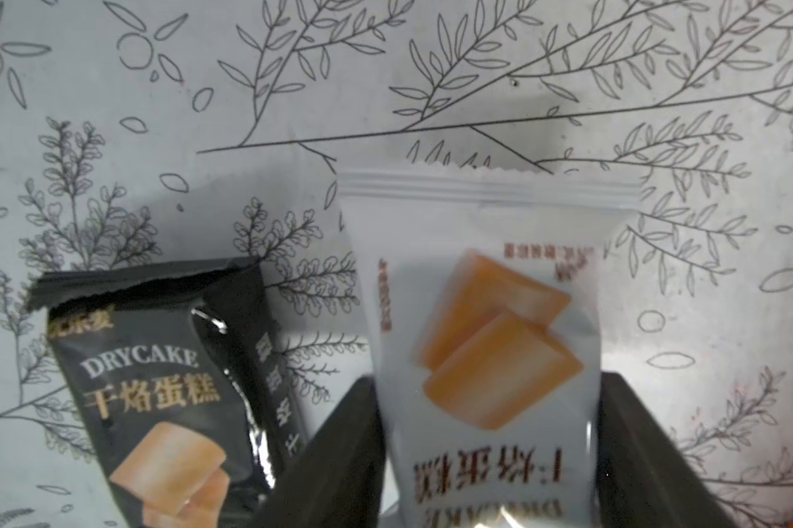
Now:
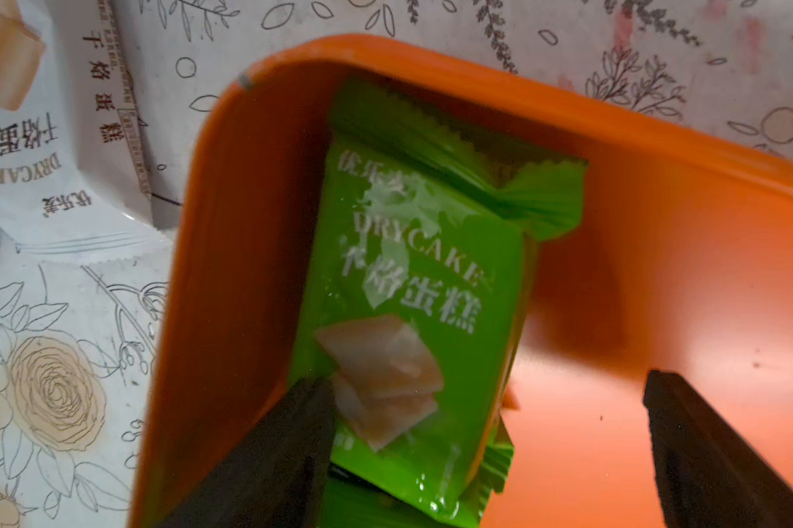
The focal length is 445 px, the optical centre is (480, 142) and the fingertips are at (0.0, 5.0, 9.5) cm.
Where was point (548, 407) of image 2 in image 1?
out of view
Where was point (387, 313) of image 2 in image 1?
out of view
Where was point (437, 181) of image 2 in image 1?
out of view
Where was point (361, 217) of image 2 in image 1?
out of view
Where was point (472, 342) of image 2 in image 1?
out of view
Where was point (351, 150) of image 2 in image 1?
out of view
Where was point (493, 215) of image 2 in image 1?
out of view
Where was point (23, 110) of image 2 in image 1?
[507, 432]
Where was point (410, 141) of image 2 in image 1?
out of view
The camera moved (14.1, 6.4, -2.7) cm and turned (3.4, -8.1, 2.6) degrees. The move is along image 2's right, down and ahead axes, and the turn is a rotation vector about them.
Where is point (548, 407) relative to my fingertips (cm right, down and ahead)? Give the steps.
Match in image 1: out of view, so can't triangulate
Depth by eye ≈ 11.7 cm
Right of the camera ≈ 1.8 cm
Down from the camera ≈ 6.5 cm
From the fingertips = (right, down, depth) - fingertips = (1.8, 6.5, 11.7) - (0.0, 5.0, 9.5) = (1.8, 1.5, 2.2) cm
Would the fingertips close on that exact spot? no
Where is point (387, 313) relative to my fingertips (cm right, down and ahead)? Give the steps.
Match in image 1: out of view, so can't triangulate
Depth by eye ≈ 8.5 cm
Right of the camera ≈ -1.8 cm
Down from the camera ≈ 3.1 cm
From the fingertips = (right, down, depth) - fingertips = (-1.8, 3.1, 8.5) - (0.0, 5.0, 9.5) = (-1.8, -1.9, -1.0) cm
Would the fingertips close on that exact spot? no
